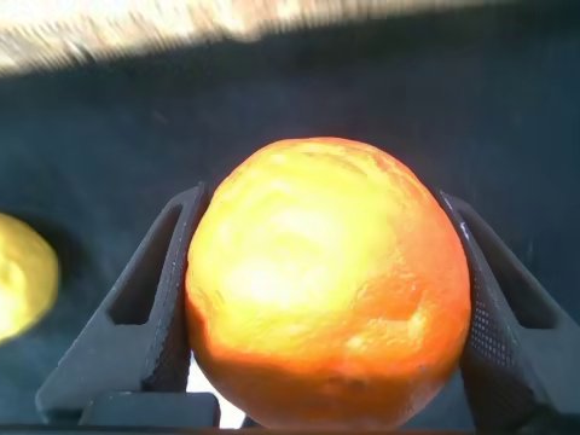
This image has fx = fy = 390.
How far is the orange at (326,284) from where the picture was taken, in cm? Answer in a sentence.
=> From where the picture was taken, the orange at (326,284) is about 7.2 centimetres away.
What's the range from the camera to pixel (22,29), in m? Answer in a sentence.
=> In this image, the depth of pixel (22,29) is roughly 0.140 metres.
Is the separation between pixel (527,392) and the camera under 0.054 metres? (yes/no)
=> No.
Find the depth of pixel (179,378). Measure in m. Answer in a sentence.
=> The estimated depth of pixel (179,378) from the camera is 0.085 metres.
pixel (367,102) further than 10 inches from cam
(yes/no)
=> No.
